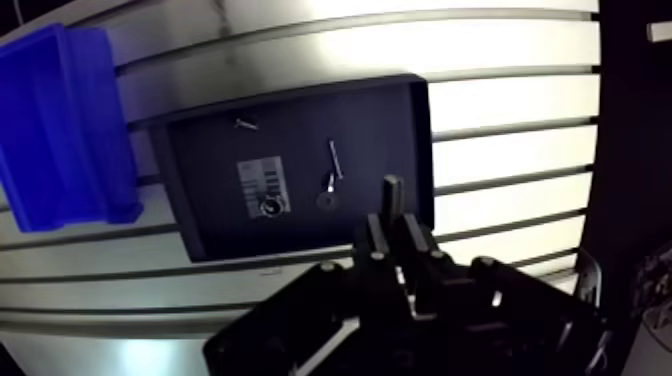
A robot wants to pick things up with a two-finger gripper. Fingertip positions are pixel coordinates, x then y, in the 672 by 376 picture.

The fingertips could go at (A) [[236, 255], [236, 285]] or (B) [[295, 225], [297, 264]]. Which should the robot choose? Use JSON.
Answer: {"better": "B", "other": "finger_hits_object"}

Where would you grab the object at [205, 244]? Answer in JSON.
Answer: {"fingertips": [[278, 263], [279, 230]]}

